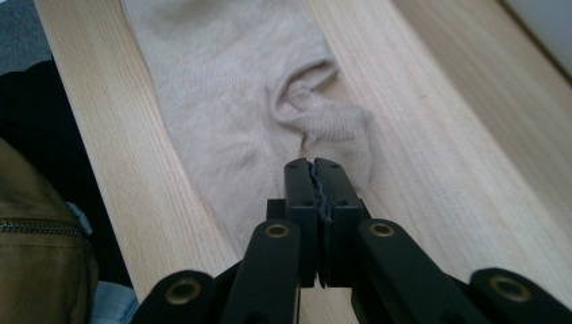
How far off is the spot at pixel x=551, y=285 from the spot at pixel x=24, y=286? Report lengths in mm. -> About 258 mm apart.
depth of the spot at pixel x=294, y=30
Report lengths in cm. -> Depth: 15.3 cm.
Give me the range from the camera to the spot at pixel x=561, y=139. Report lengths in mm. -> Estimated at 131 mm.
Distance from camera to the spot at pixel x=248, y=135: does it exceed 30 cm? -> nope
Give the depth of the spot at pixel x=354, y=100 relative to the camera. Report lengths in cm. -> 14.2 cm from the camera.
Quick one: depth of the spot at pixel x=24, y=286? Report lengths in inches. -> Its depth is about 6.4 in.
